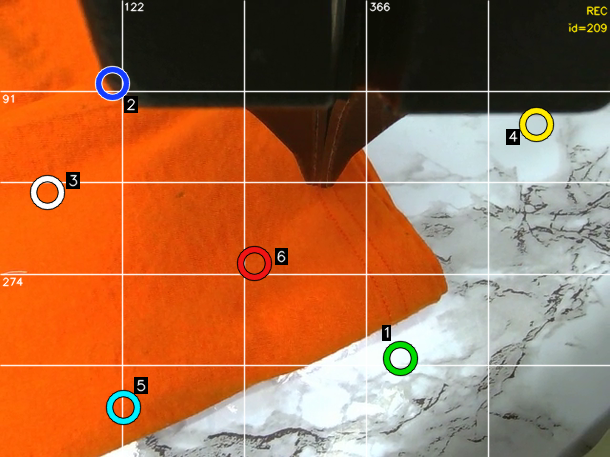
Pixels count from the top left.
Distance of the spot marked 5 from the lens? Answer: 121 mm
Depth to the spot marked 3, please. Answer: 144 mm
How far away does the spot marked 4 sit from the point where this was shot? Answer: 196 mm
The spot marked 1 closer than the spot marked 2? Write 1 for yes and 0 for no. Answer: 0
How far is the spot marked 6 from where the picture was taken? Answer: 142 mm
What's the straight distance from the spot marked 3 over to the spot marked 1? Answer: 152 mm
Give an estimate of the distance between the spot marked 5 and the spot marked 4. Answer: 227 mm
